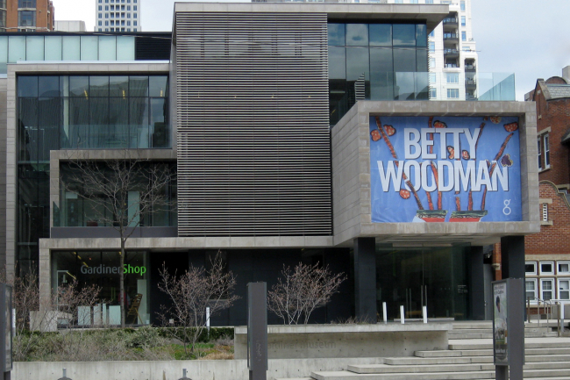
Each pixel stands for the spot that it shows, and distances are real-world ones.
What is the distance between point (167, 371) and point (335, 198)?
1399 cm

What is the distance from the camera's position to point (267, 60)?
127 feet

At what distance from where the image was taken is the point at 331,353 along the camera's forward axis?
28000 mm

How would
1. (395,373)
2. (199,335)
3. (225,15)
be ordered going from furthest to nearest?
(225,15) → (199,335) → (395,373)

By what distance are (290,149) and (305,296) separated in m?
7.25

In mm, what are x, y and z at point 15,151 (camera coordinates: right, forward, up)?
(-14049, 41844, 2010)

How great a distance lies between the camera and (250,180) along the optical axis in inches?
1489

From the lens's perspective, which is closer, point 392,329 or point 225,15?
point 392,329

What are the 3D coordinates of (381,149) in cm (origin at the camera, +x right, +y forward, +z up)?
(396, 3312, 166)

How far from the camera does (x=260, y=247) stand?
123 feet

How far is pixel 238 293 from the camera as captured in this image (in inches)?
1515

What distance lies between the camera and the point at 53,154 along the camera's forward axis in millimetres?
39688

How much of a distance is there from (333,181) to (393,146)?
16.4 feet

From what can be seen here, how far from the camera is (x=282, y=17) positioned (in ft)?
127

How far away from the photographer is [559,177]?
53125 mm

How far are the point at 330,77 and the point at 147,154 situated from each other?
976 cm

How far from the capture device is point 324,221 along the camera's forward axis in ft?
124

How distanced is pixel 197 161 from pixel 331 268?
8188 mm

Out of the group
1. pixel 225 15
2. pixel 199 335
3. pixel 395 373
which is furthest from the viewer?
pixel 225 15

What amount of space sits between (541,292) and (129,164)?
22046mm

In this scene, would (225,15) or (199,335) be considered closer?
(199,335)

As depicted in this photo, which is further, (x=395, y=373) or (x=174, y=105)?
(x=174, y=105)

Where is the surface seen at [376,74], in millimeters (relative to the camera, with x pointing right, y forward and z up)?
(3997, 35031, 5049)
